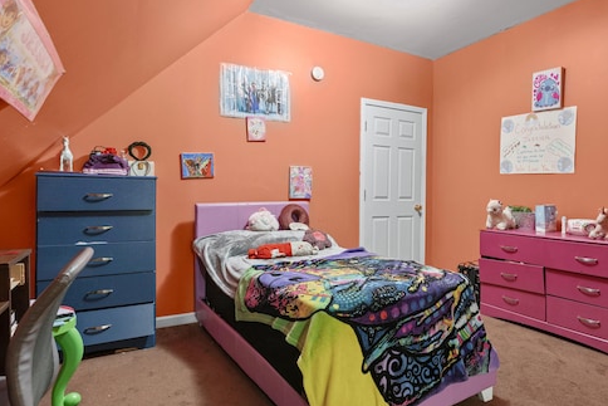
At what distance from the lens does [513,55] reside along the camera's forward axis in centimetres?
343

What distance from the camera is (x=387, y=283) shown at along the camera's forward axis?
1737mm

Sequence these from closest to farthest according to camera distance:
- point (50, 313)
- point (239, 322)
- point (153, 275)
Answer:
point (50, 313) < point (239, 322) < point (153, 275)

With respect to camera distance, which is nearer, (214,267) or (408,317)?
(408,317)

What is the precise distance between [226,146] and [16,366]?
2569 millimetres

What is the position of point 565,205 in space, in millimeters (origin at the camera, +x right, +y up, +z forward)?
(2293, -23, 3052)

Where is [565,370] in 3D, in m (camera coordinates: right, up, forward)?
(1.68, -1.07, 2.29)

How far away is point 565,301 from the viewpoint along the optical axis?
2693 millimetres

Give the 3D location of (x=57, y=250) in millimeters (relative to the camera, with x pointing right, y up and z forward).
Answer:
(-1527, -290, 2512)

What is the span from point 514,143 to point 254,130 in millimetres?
2515

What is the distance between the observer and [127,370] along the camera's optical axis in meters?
2.49

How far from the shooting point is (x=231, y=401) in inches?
82.3

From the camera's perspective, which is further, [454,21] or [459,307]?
[454,21]

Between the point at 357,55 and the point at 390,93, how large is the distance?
57 cm

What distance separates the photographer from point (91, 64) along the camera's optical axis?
189cm

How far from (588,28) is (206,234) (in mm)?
3647

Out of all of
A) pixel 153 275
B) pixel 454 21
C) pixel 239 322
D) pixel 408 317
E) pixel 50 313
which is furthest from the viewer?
pixel 454 21

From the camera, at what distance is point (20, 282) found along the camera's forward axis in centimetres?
188

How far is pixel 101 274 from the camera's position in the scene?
2.63m

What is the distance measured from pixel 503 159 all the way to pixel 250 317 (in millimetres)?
2918

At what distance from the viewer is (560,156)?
306 cm

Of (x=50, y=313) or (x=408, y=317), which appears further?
(x=408, y=317)

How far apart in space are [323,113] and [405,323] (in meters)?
2.62
